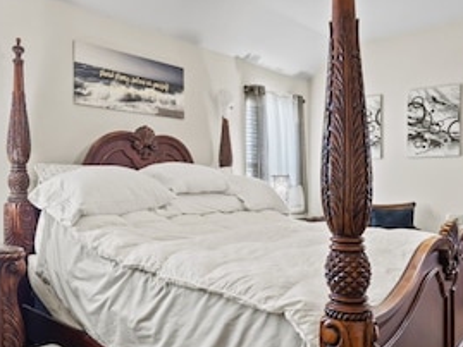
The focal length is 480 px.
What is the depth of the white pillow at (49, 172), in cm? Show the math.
Edges: (29, 186), (77, 164)
True size ≈ 33.4 cm
Size in the image = √((77 − 29)² + (186 − 164)²) = 53 px
Depth = focal length × true size ÷ size in the image = 480 × 33.4 ÷ 53 = 302.5 cm
